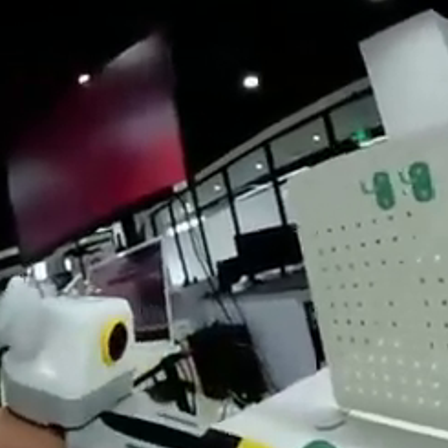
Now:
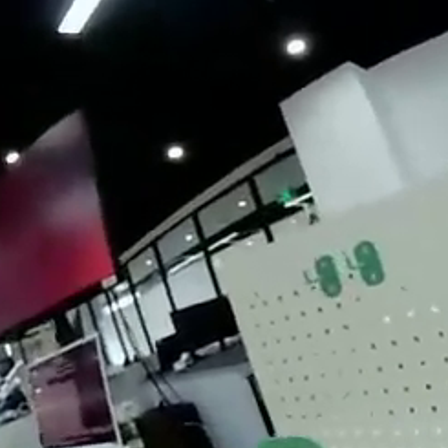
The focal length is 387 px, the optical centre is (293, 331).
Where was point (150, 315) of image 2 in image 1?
[214, 238]
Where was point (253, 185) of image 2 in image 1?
[327, 121]
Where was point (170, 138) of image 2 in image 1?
[248, 66]
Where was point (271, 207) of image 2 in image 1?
[345, 145]
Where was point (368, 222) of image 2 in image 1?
[425, 143]
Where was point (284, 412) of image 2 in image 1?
[332, 318]
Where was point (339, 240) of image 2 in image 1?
[396, 158]
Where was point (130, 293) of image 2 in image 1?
[196, 216]
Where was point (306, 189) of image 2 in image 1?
[381, 131]
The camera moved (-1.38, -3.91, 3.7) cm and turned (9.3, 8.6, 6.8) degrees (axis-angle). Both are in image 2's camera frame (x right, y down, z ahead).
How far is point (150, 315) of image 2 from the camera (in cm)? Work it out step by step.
In image 1: (214, 238)
Lens distortion: too large to triangulate
Estimated depth ≈ 564.0 cm
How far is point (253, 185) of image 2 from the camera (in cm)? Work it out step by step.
In image 1: (327, 121)
Lens distortion: too large to triangulate
Estimated depth ≈ 404.0 cm
